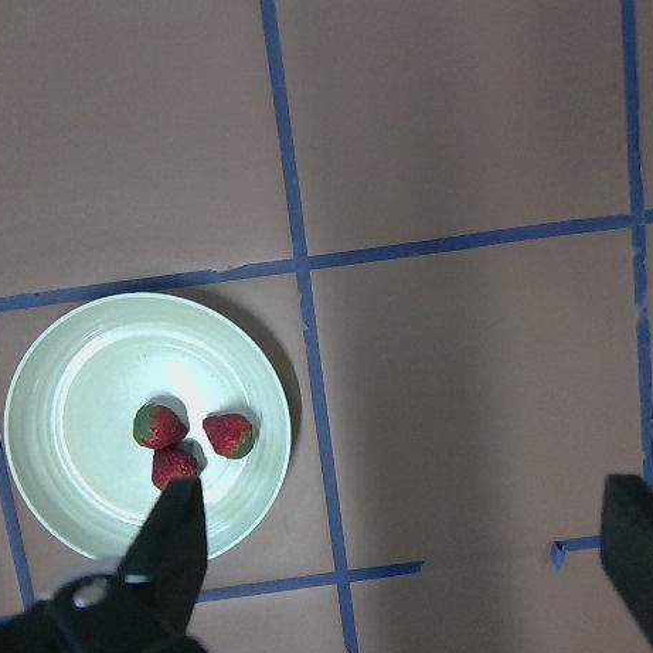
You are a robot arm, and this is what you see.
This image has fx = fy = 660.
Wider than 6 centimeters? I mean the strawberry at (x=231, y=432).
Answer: no
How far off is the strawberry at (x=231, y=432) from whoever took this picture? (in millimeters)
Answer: Relative to the camera, the strawberry at (x=231, y=432) sits at a depth of 453 millimeters.
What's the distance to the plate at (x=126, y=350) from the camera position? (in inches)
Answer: Seen from the camera, the plate at (x=126, y=350) lies at a depth of 18.3 inches.
